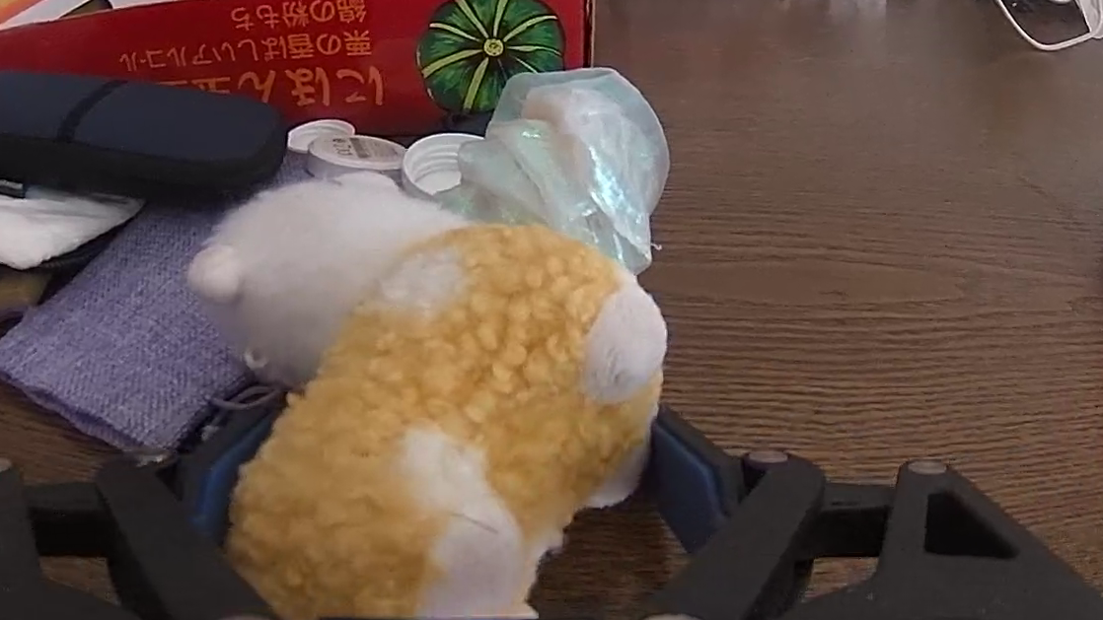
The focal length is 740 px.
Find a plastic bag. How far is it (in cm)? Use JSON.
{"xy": [571, 155], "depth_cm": 18.3}
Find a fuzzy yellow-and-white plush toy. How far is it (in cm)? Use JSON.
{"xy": [478, 373], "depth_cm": 11.2}
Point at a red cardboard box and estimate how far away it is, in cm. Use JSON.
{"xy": [391, 22], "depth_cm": 27.7}
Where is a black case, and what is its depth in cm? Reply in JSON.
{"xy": [150, 142], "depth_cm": 22.4}
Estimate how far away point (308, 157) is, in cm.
26.3
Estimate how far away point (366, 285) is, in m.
0.14
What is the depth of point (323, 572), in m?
0.09
